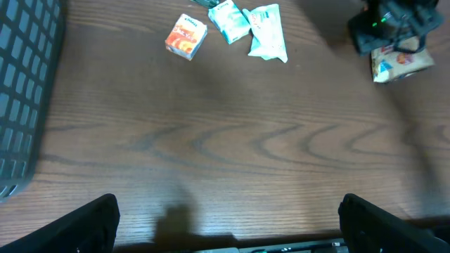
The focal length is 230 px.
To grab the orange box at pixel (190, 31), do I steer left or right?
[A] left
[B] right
[A]

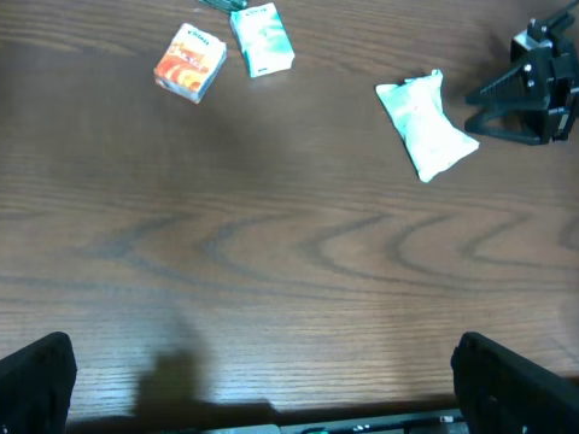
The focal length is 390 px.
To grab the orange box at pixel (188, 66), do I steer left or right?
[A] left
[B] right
[A]

